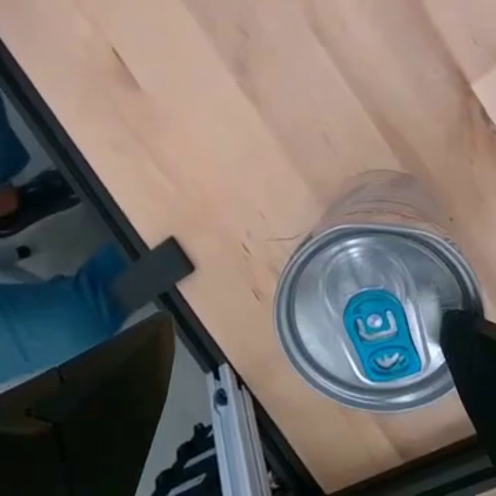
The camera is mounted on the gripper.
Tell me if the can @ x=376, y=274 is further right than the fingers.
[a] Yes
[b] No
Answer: a
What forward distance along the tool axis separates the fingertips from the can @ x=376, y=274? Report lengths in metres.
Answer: 0.006 metres
